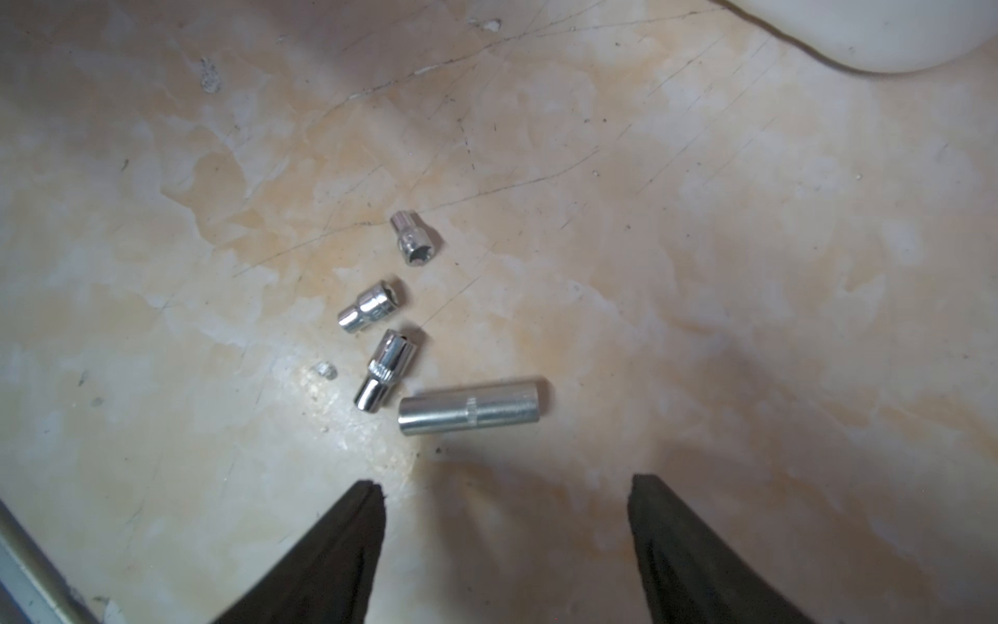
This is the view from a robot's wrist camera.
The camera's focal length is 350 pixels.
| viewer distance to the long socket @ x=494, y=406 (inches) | 4.5 |
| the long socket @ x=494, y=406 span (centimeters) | 4.6 |
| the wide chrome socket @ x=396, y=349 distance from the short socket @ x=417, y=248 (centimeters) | 3.4 |
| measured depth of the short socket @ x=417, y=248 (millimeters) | 123 |
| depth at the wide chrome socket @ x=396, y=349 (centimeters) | 11.9 |
